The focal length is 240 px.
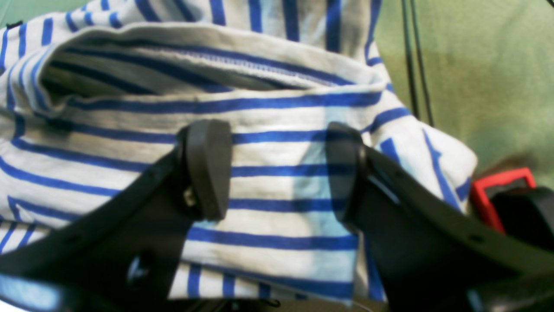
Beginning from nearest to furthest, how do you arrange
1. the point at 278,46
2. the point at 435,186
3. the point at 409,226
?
the point at 409,226 → the point at 435,186 → the point at 278,46

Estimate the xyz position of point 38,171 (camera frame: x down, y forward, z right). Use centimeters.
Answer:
(0.9, 14.2, -14.5)

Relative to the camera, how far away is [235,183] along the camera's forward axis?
0.123 metres

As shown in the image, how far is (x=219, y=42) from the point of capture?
119 millimetres

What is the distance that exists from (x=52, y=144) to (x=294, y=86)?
15.4cm

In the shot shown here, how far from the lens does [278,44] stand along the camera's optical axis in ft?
0.386

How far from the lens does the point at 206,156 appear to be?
0.082 meters

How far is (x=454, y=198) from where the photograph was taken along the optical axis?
0.320 ft

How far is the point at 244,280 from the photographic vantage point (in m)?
0.117

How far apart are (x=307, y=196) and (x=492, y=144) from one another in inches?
3.94

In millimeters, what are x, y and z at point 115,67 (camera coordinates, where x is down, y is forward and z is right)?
(-49, 130, -89)

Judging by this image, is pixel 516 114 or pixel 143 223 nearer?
pixel 143 223

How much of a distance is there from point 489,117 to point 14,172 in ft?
0.910

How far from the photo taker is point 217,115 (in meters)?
0.128

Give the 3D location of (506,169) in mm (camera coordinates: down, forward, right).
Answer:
(6, 117, 115)

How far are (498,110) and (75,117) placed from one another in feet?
0.803

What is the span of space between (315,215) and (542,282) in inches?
3.15

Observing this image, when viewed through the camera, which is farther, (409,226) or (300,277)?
(300,277)

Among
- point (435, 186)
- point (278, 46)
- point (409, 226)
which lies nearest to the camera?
point (409, 226)

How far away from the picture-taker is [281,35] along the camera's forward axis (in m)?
0.120

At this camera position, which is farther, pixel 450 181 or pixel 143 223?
pixel 450 181

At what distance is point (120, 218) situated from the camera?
6.0 cm

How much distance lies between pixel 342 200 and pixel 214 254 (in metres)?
0.067
